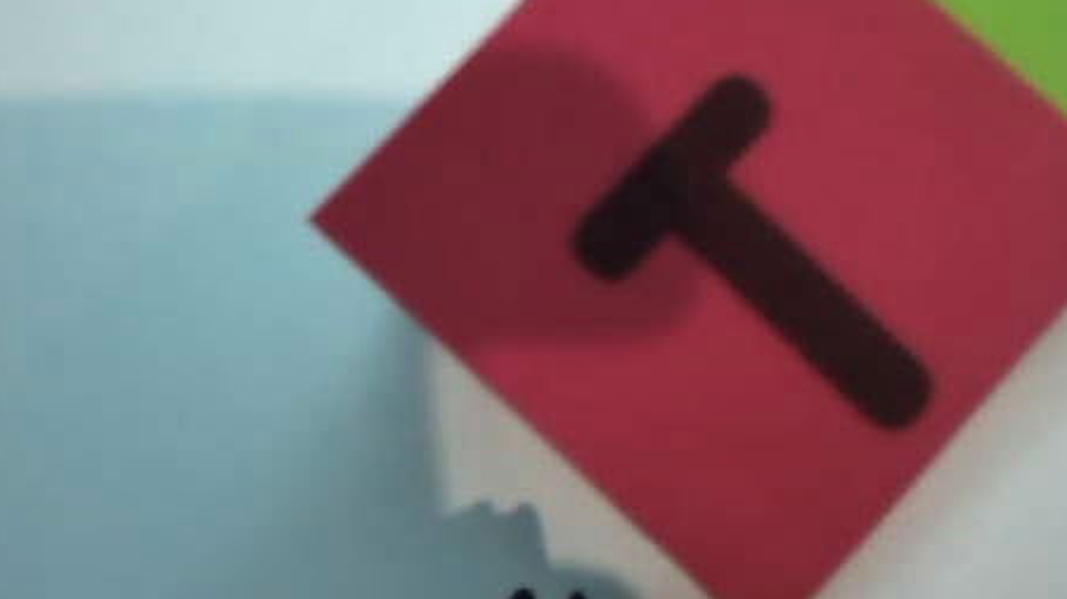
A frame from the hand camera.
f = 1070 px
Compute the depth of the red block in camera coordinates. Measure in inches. 3.4
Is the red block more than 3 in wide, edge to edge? no
